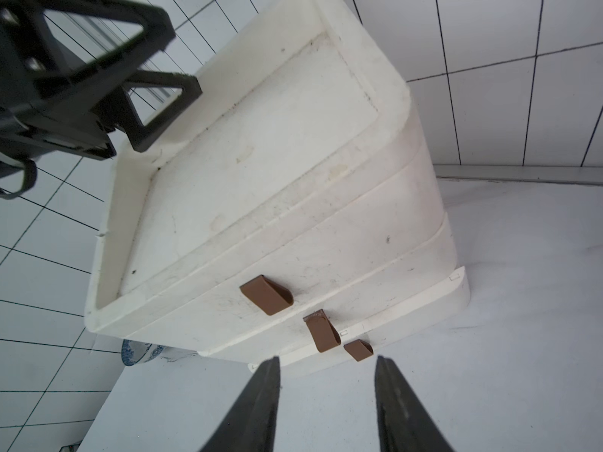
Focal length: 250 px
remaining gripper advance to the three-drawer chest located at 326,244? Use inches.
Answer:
3.0
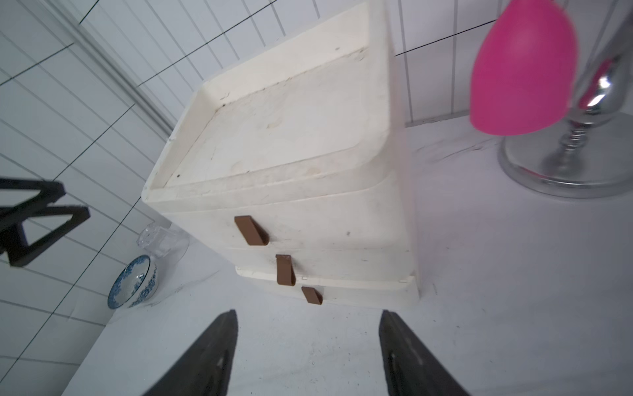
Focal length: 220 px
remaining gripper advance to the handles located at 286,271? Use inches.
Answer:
5.1
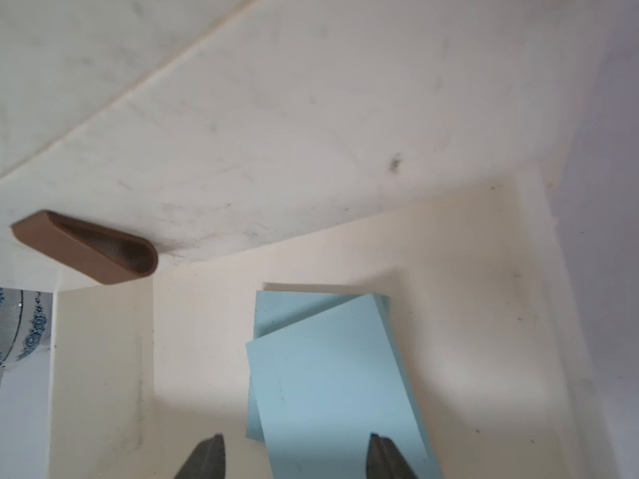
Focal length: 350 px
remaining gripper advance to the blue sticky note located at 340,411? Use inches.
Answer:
1.9
